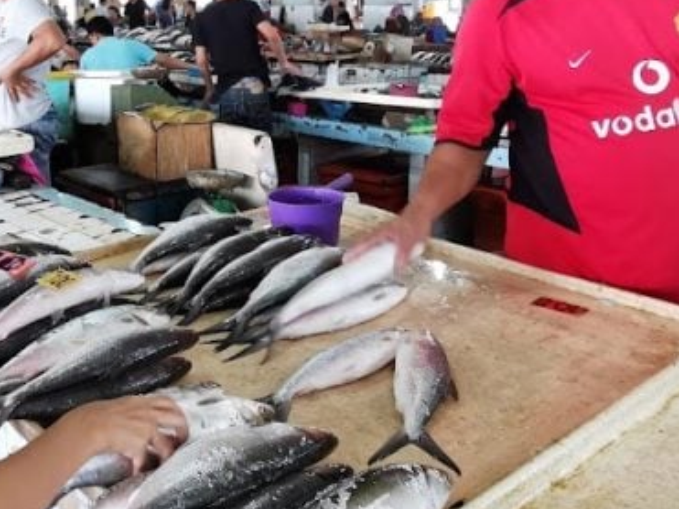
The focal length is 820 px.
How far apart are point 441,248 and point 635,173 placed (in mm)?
511

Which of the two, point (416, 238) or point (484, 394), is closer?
point (484, 394)

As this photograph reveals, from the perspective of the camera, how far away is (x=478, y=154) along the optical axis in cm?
232

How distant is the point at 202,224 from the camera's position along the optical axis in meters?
2.16

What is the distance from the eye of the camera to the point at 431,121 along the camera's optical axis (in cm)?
622

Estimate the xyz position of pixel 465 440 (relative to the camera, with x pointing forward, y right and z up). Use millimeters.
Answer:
(1355, 190, -290)

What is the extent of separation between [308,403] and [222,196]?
2.95 metres

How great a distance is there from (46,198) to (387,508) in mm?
2636

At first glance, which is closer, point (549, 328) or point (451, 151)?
point (549, 328)

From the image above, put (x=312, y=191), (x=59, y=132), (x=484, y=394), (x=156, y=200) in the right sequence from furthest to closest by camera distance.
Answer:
(x=59, y=132) > (x=156, y=200) > (x=312, y=191) > (x=484, y=394)

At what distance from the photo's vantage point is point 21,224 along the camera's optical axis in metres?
2.92

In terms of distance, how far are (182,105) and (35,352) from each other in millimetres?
4467

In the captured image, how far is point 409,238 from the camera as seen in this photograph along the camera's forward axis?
6.48 feet

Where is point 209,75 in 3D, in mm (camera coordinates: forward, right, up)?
(7237, -1191, 1611)

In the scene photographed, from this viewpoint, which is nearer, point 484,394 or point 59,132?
point 484,394

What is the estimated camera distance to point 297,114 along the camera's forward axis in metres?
7.27

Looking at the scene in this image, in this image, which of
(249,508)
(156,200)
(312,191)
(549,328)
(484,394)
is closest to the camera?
(249,508)

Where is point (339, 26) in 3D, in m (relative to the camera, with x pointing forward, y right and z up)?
(13.41, -0.05, 3.75)

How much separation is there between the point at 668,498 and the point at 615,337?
0.55 m

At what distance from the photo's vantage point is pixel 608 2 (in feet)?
6.79

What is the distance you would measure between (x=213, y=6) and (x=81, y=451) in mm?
6469

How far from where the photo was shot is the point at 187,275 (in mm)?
1953

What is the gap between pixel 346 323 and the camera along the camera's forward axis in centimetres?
180
